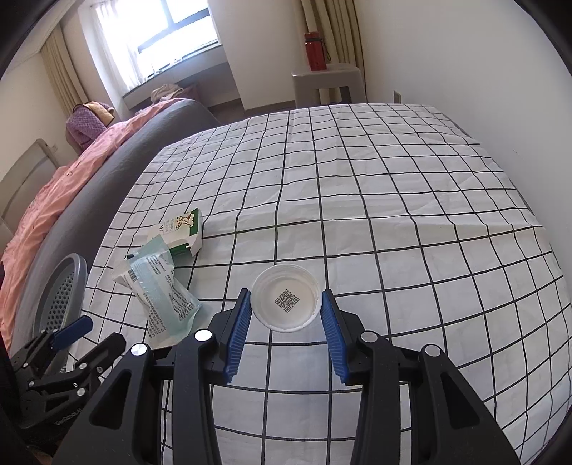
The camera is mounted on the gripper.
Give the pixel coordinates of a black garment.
No black garment in this image
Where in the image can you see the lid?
[285, 302]
